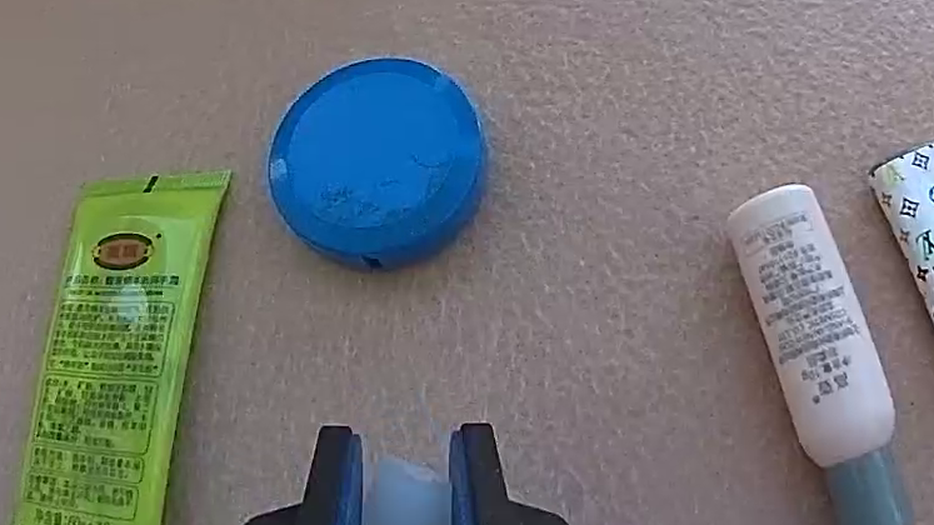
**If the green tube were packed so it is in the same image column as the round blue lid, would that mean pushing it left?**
no

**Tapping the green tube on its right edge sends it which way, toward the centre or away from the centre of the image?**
away from the centre

